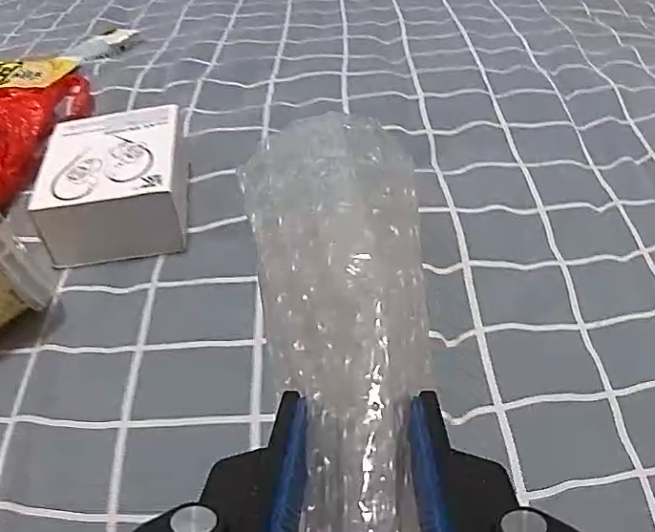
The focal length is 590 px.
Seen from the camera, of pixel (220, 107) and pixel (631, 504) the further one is pixel (220, 107).
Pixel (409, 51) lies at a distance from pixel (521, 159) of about 6in.
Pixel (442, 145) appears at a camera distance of 13in.
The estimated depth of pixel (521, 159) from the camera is 13in.
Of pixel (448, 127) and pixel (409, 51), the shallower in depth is pixel (448, 127).
